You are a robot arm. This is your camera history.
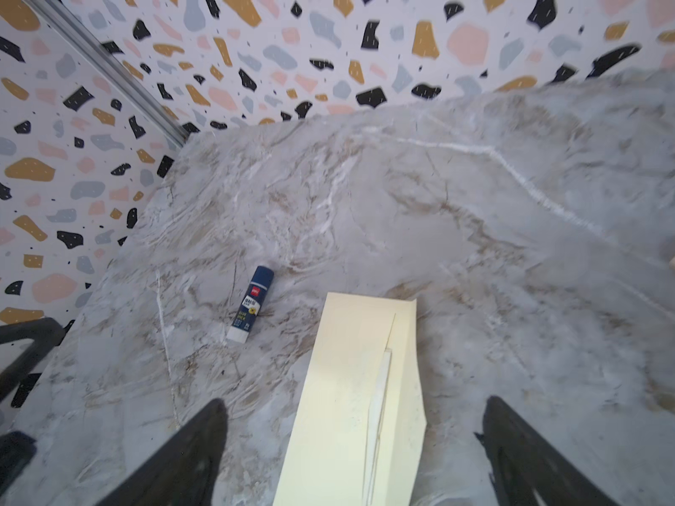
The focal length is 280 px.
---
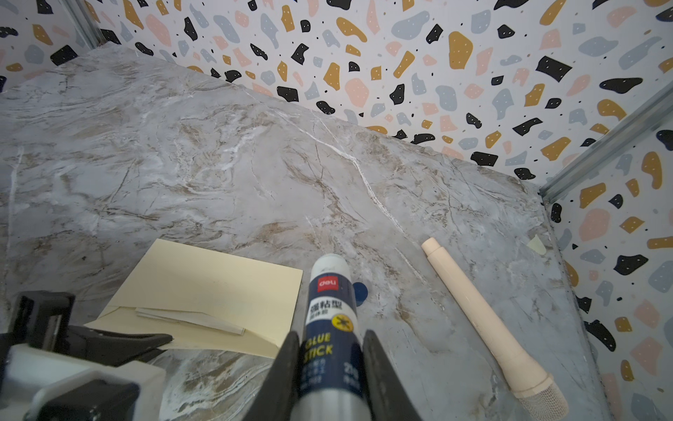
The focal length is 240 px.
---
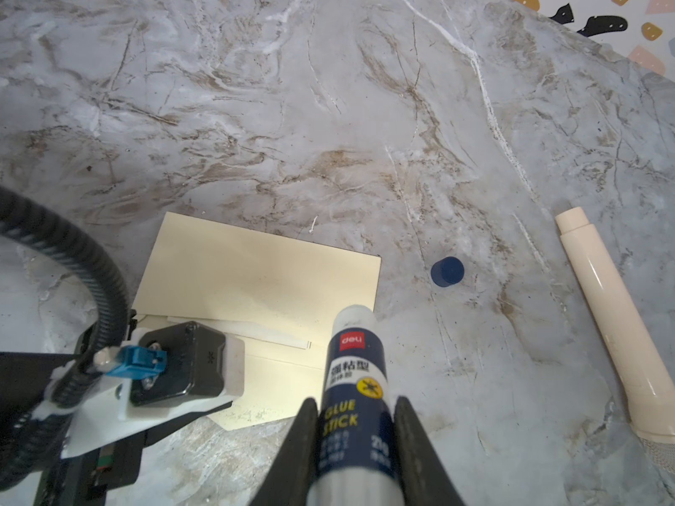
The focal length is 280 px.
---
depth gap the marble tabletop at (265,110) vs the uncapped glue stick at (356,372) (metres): 0.22
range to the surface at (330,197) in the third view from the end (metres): 0.45
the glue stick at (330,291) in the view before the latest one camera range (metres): 0.11
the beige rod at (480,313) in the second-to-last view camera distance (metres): 0.32
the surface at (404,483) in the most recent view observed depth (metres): 0.06
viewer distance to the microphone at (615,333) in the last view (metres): 0.26
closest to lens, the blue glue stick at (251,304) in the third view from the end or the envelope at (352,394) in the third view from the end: envelope
